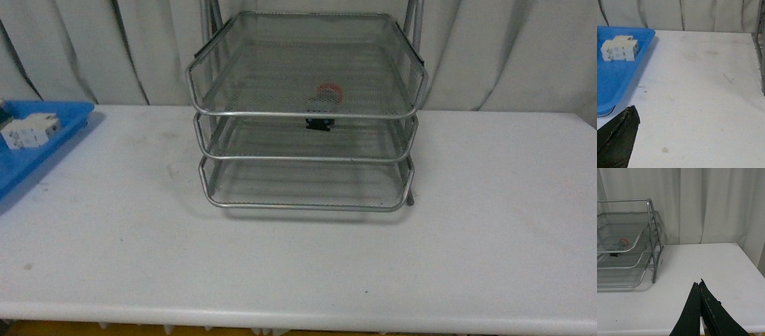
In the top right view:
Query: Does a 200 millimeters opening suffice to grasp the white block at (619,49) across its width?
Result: Yep.
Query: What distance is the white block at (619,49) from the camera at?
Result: 595 millimeters.
